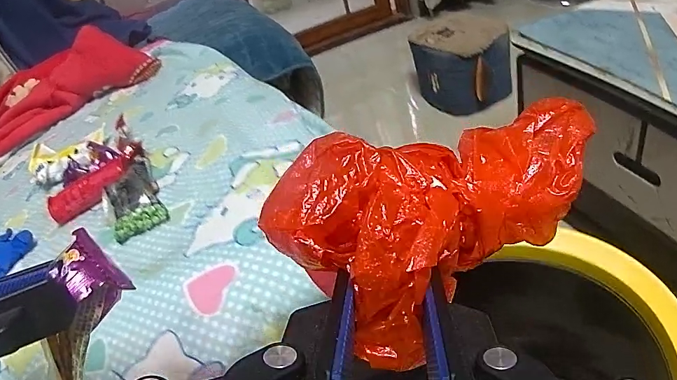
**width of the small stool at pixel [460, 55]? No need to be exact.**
Around 31 cm, I'd say.

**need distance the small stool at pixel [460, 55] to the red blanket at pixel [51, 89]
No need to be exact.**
~105 cm

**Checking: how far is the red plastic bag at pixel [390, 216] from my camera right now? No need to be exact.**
The red plastic bag at pixel [390, 216] sits about 11 cm away.

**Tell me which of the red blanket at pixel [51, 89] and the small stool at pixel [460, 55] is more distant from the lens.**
The small stool lies farther out.

